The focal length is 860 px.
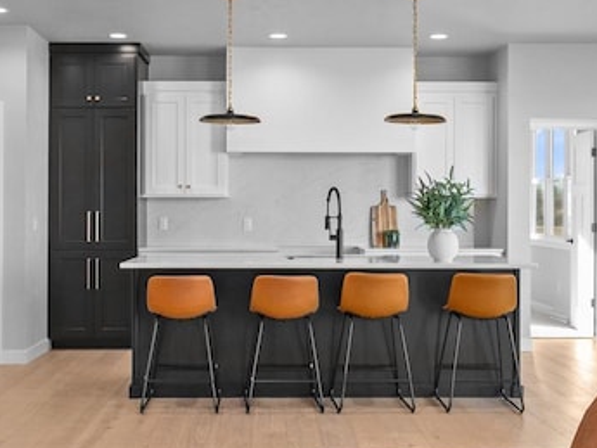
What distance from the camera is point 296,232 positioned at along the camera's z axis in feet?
27.7

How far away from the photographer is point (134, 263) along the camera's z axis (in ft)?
18.2

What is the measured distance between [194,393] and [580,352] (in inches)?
149

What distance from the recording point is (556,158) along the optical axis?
380 inches

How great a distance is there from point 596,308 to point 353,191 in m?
2.64

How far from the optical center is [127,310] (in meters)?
7.64

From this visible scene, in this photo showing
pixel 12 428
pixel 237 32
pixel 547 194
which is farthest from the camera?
pixel 547 194

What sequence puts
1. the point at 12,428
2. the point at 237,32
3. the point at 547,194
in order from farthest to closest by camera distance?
the point at 547,194 → the point at 237,32 → the point at 12,428

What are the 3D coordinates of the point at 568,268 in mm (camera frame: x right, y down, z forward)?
(2866, 475, 9282)

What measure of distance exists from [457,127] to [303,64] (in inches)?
61.8

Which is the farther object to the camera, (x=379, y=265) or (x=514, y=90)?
(x=514, y=90)

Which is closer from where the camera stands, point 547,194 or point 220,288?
point 220,288

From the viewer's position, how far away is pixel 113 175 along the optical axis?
7.70 metres

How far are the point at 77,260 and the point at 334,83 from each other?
2.84 meters

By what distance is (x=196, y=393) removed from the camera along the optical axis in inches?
225

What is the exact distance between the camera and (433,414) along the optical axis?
535cm

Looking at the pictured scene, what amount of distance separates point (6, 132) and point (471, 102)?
4225 millimetres

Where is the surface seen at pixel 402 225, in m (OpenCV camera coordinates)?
(1.01, 0.02, 8.44)

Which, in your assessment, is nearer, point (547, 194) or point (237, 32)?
point (237, 32)

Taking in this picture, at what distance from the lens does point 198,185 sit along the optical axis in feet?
26.7

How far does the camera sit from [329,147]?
8013 mm

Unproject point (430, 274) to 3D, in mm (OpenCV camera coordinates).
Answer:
(870, 331, 5760)

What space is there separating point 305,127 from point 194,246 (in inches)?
61.8
